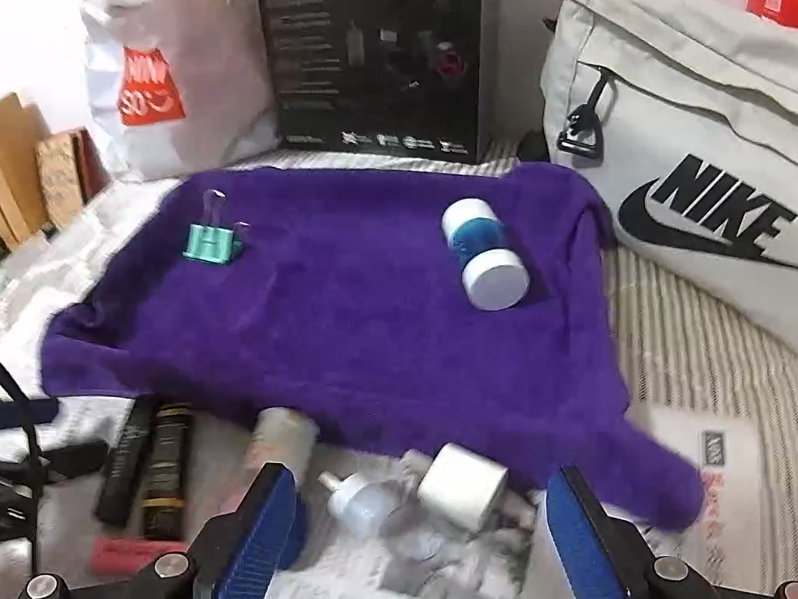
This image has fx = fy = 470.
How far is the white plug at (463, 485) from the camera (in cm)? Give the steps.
Real size ≈ 3.0 cm
Edges: (446, 519), (480, 456)
Apparent size = √((480 − 446)² + (519 − 456)²) = 72 px
Depth = focal length × real size / apparent size = 470 × 3.0 / 72 = 19.6 cm
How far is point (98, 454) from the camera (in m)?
0.191
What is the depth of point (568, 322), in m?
0.267
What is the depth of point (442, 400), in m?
0.241
